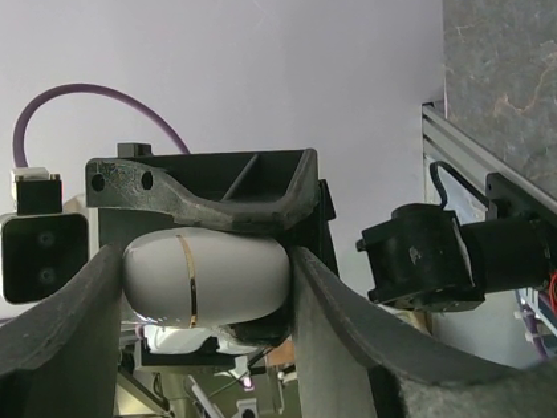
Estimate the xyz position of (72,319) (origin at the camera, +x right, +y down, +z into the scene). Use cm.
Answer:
(-3.6, 1.9, 8.7)

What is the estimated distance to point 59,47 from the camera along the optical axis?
25.55 inches

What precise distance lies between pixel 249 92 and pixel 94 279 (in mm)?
623

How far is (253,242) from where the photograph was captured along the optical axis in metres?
0.136

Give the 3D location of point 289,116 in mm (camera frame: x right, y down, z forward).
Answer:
(15, -130, 727)

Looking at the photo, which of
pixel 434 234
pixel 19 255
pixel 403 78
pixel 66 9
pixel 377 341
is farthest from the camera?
pixel 403 78

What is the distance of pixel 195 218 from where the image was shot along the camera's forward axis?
157mm

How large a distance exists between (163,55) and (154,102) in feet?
0.220

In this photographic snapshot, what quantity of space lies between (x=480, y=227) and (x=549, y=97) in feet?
0.389

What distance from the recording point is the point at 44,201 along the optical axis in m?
0.247

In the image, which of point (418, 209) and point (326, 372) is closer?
point (326, 372)

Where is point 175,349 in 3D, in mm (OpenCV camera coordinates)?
(-102, 139, 511)

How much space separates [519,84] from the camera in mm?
479

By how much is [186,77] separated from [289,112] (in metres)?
0.151

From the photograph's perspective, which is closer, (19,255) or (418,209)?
(19,255)

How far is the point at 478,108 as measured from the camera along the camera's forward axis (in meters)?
0.570

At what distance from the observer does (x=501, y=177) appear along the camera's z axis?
1.751 ft

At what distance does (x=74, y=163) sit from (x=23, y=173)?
0.504 meters

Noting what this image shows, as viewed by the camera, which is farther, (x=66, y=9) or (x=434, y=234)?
(x=66, y=9)

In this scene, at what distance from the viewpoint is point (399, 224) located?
1.491 feet

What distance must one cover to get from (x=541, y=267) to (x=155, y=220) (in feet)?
1.184

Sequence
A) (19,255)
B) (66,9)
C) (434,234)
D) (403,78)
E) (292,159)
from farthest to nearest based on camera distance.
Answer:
1. (403,78)
2. (66,9)
3. (434,234)
4. (19,255)
5. (292,159)

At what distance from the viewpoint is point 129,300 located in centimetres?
13.0
